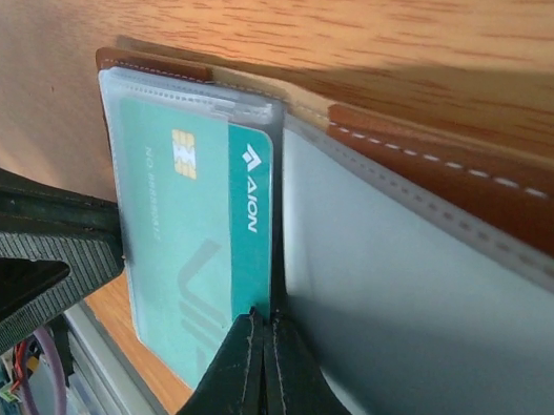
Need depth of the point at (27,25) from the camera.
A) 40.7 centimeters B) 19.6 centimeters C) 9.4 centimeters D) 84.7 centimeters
B) 19.6 centimeters

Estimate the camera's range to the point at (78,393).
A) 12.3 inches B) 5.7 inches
A) 12.3 inches

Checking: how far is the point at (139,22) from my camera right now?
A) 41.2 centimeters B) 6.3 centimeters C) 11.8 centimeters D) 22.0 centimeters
C) 11.8 centimeters

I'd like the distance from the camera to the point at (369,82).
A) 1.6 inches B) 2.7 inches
B) 2.7 inches

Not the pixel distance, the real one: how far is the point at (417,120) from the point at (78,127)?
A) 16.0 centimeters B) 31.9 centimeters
A) 16.0 centimeters

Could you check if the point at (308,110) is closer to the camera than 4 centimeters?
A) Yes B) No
B) No

